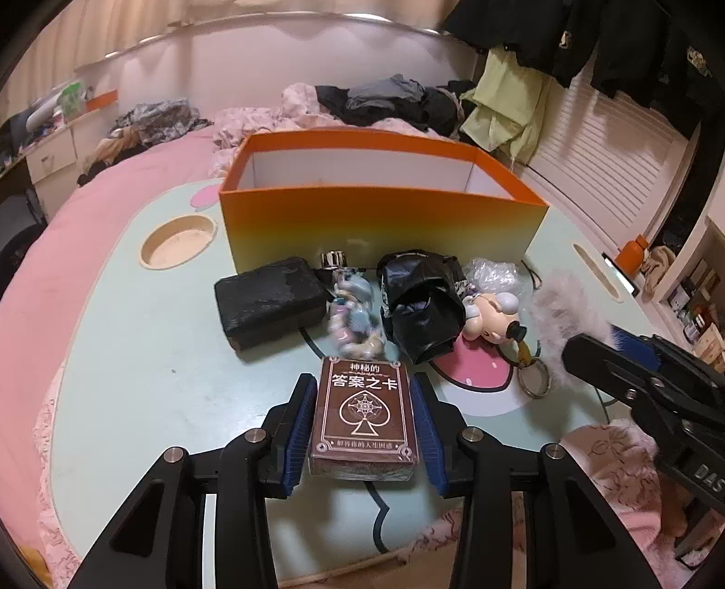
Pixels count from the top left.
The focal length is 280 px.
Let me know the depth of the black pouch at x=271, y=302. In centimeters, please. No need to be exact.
14 cm

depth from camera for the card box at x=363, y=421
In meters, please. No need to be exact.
0.10 m

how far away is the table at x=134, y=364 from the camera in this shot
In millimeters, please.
130 mm

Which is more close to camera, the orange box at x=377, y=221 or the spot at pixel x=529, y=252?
the orange box at x=377, y=221

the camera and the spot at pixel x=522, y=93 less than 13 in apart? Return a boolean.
false

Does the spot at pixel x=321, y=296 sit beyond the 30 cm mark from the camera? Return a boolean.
false

